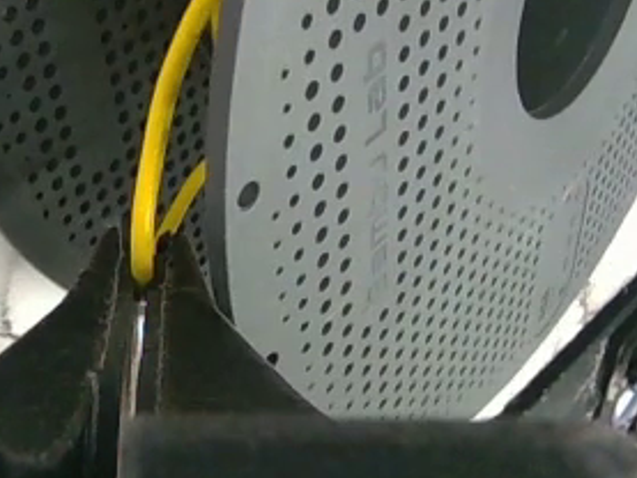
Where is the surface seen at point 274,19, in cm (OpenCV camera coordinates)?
(-0.5, -2.3, 9.5)

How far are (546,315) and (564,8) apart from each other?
0.077m

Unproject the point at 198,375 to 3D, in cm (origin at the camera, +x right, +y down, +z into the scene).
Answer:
(-1.2, 1.3, 8.8)

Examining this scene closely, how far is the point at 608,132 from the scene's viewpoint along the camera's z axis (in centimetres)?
20.5

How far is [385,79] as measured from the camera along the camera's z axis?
0.118 m

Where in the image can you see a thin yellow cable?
[194, 31]

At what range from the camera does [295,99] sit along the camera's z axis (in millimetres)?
104

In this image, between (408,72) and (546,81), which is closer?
(408,72)

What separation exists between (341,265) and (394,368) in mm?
36

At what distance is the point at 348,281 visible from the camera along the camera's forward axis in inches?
5.29

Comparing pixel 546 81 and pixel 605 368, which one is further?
pixel 605 368

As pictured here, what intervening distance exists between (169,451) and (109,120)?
0.459 ft

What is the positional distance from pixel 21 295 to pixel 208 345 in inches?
3.63

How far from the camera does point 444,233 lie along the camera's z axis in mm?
155

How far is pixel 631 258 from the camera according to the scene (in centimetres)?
58.7

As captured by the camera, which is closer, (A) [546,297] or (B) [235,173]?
(B) [235,173]

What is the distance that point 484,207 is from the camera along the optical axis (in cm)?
16.3

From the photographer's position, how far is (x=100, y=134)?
16.6cm
